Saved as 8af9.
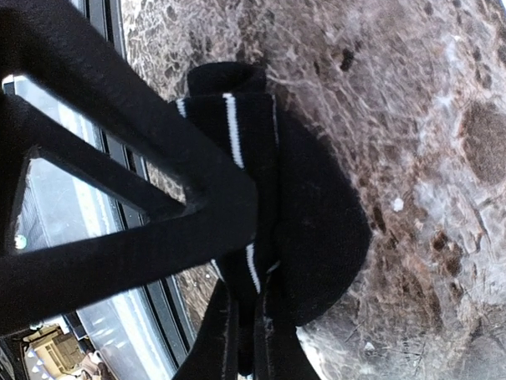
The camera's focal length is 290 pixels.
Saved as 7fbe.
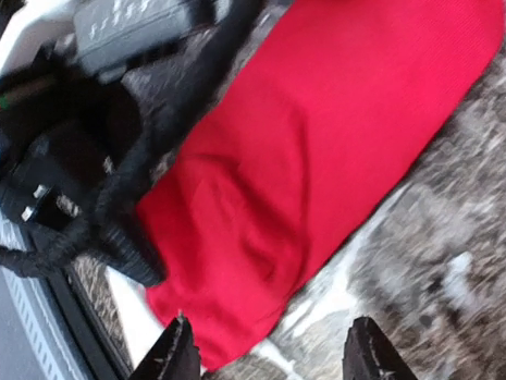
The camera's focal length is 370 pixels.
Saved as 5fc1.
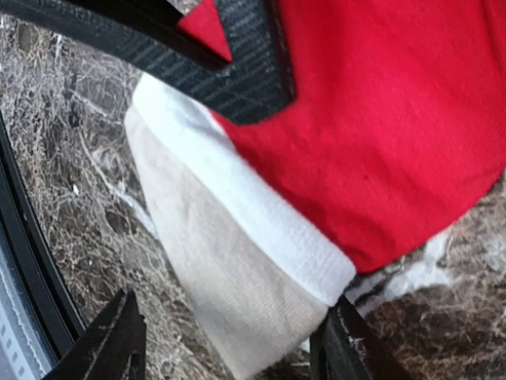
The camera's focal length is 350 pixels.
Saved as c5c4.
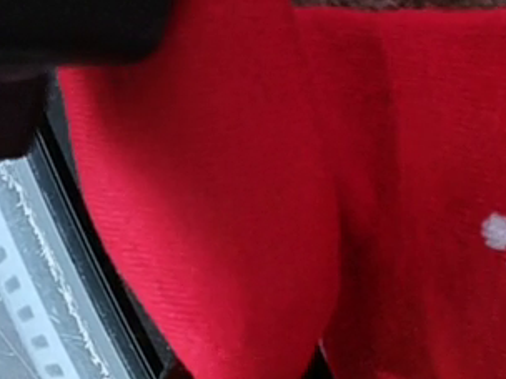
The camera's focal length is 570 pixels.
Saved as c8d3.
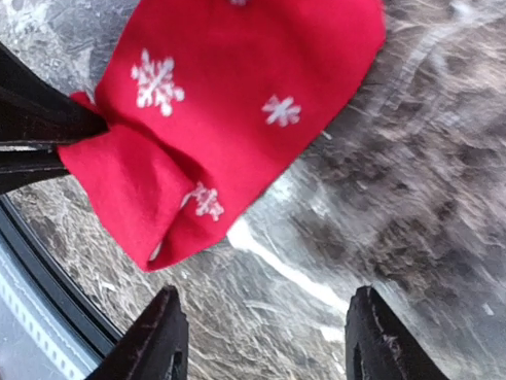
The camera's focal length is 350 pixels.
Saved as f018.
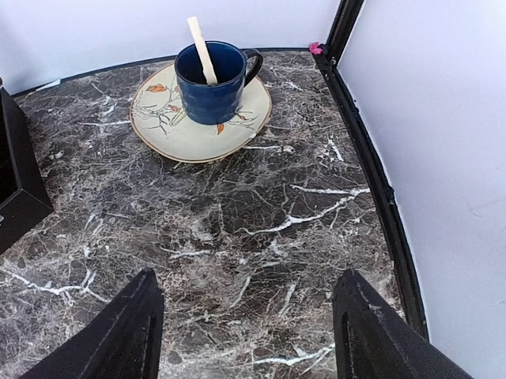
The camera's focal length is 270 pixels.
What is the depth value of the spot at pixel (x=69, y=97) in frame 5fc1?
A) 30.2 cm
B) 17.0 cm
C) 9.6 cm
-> B) 17.0 cm
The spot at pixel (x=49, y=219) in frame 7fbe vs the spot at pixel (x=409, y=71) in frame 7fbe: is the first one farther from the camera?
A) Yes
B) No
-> A) Yes
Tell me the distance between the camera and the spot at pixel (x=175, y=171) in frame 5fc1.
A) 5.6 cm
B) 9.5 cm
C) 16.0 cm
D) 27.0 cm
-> B) 9.5 cm
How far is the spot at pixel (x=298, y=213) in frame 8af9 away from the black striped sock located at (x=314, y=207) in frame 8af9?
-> 0.5 cm
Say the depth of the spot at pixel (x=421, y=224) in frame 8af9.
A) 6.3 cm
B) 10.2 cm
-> A) 6.3 cm
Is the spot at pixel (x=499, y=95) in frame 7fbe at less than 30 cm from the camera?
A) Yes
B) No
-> A) Yes
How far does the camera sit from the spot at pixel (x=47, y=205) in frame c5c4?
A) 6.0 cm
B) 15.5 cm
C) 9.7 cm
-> B) 15.5 cm
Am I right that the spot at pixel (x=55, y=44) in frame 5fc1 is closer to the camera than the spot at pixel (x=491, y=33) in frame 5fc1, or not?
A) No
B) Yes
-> A) No
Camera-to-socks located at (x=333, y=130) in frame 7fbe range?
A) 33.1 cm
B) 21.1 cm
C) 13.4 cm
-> C) 13.4 cm
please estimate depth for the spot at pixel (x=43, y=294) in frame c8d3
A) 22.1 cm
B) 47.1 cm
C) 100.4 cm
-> A) 22.1 cm
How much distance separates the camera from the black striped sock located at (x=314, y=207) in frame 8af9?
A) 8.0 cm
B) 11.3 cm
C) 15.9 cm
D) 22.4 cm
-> A) 8.0 cm
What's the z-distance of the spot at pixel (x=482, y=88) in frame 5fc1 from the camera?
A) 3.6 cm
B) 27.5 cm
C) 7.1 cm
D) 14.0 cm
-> C) 7.1 cm
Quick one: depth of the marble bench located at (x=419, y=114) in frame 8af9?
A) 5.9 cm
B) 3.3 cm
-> A) 5.9 cm
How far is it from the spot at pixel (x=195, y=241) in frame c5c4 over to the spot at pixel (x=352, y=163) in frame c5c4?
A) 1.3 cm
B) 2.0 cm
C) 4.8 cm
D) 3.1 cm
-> D) 3.1 cm
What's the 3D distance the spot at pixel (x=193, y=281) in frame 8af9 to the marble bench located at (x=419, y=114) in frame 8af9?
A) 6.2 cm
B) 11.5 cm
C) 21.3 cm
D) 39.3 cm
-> B) 11.5 cm
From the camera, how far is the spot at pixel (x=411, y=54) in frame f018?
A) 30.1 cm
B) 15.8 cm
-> A) 30.1 cm
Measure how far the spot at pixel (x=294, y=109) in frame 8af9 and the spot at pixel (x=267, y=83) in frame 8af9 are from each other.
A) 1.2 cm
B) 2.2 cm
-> A) 1.2 cm
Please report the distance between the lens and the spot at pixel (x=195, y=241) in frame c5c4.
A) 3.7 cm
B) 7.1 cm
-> B) 7.1 cm
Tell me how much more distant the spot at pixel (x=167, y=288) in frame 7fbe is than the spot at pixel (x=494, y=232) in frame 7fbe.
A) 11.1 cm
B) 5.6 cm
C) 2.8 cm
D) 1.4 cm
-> B) 5.6 cm
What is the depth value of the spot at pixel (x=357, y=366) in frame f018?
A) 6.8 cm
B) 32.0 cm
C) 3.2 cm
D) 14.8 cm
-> A) 6.8 cm
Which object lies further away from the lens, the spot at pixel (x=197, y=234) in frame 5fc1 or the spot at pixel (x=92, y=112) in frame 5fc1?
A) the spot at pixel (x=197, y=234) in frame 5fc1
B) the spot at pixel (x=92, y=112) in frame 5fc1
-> B) the spot at pixel (x=92, y=112) in frame 5fc1
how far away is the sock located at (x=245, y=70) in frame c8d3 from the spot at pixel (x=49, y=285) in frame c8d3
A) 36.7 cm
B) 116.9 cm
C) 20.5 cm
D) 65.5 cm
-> C) 20.5 cm
